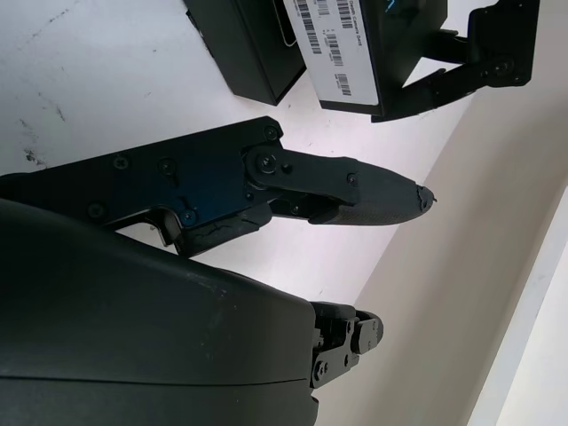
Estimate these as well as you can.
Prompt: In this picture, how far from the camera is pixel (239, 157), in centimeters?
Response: 8.8 cm

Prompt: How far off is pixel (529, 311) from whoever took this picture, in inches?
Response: 24.5 in

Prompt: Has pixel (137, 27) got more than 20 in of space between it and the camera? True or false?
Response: false

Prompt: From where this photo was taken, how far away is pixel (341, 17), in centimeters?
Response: 16.0 cm

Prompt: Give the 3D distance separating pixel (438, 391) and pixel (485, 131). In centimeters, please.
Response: 62.0 cm

